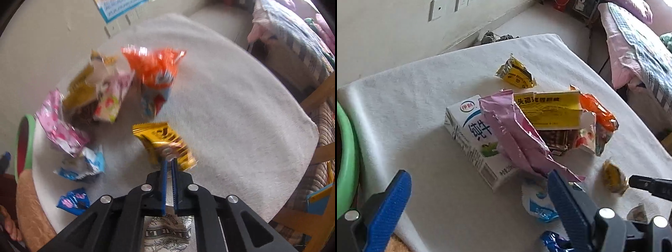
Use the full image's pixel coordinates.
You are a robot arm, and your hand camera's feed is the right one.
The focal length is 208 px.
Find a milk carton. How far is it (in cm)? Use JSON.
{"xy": [472, 138], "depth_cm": 23.2}
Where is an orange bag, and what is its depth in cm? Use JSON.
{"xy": [599, 115], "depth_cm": 29.7}
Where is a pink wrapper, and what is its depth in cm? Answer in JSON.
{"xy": [515, 135], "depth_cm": 20.3}
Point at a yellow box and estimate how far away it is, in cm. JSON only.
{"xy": [549, 107], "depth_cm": 26.4}
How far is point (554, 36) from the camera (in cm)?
54.2
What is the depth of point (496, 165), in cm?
21.5
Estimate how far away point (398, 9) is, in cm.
55.7
